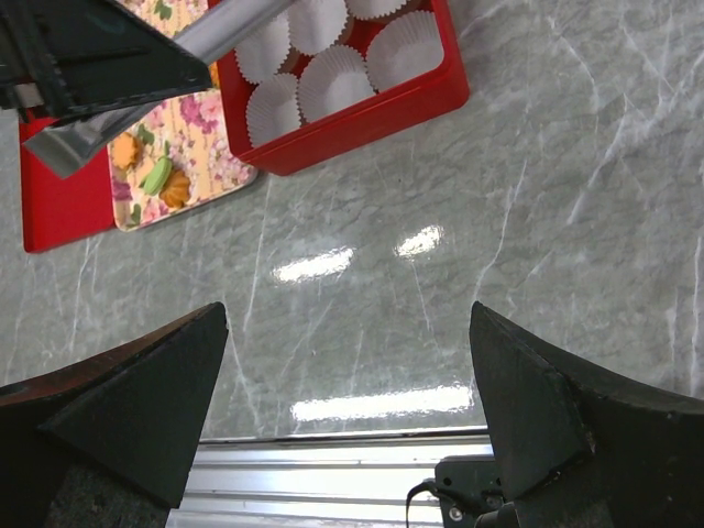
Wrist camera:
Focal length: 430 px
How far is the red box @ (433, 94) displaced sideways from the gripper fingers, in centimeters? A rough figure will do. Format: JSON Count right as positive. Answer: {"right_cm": 6}
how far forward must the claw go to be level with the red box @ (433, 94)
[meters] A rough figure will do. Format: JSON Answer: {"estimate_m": 0.22}
